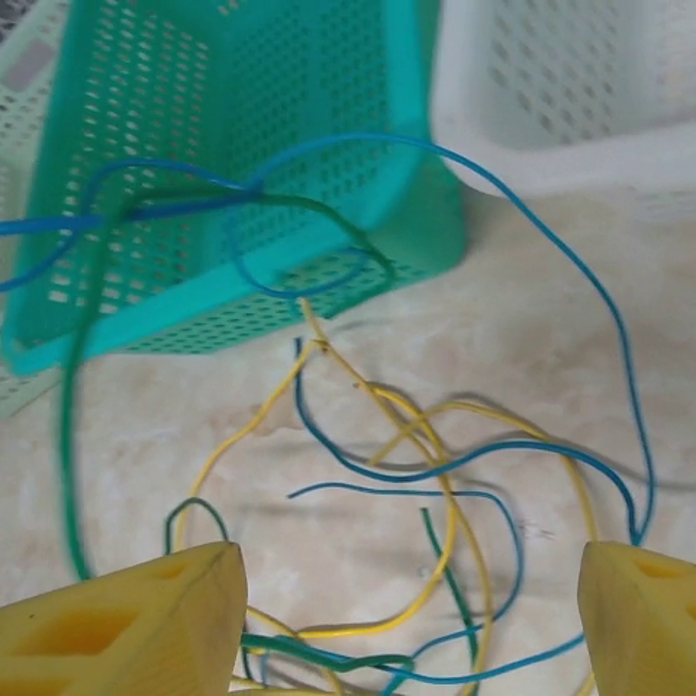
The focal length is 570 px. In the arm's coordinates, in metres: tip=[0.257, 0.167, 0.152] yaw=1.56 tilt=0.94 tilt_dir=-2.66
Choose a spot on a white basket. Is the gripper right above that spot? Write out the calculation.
White basket: pixel (672, 109)
Spot straight below the gripper: (625, 561)
Gap right in the picture ≈ 0.045 m
Gap up in the picture ≈ 0.180 m
Picture right, in the arm's axes = (cos(yaw), sin(yaw)) = (cos(1.56), sin(1.56)) = (0.011, 1.000)
Picture up, in the arm's axes = (-sin(yaw), cos(yaw)) = (-1.000, 0.011)
Move = gap right × picture right + gap up × picture up = 0.045 × (0.011, 1.000) + 0.180 × (-1.000, 0.011) = (-0.180, 0.047) m
Goal = tip + move = (0.257, 0.167) + (-0.180, 0.047) = (0.077, 0.214) m
Distance to move = √((-0.180)² + 0.047²) = 0.186 m
Lined up (within 0.02 m)? 0.186 ≥ 0.02, so no
